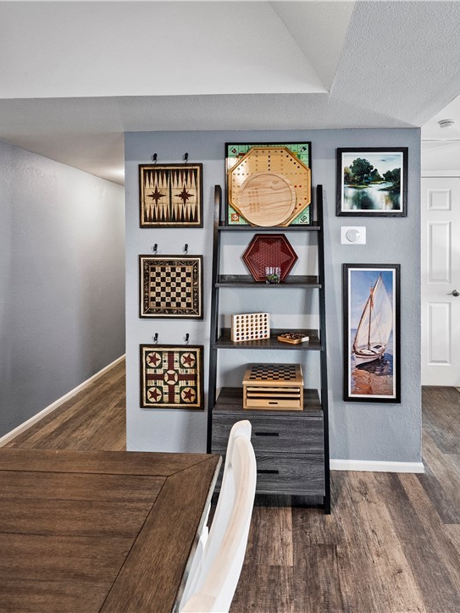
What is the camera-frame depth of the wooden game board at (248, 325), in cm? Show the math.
Opposite edges: (231, 327), (270, 327)
Physical size across the view ~ 23.6 cm
Size in the image = 270 - 231 = 39 px
Focal length ~ 360 px
Depth = focal length * physical size / size in the image = 360 * 23.6 / 39 = 217.8 cm
